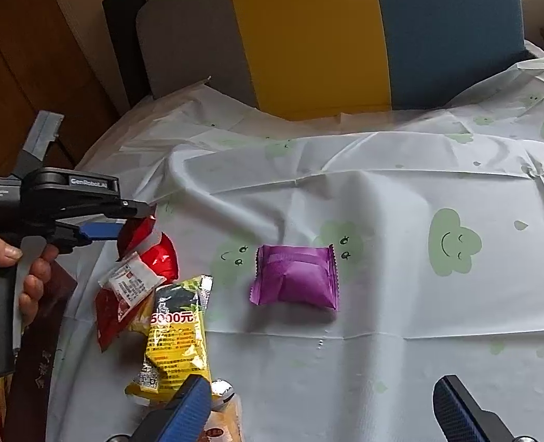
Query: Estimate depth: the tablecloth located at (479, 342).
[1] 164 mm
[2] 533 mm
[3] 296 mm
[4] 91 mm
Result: [1] 164 mm
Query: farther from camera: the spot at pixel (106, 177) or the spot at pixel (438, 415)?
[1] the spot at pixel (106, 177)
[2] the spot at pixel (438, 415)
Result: [1] the spot at pixel (106, 177)
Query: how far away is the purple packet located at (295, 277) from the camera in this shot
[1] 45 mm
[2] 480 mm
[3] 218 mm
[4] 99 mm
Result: [3] 218 mm
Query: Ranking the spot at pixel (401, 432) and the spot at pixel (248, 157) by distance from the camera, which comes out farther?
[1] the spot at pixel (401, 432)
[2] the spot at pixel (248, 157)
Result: [2] the spot at pixel (248, 157)
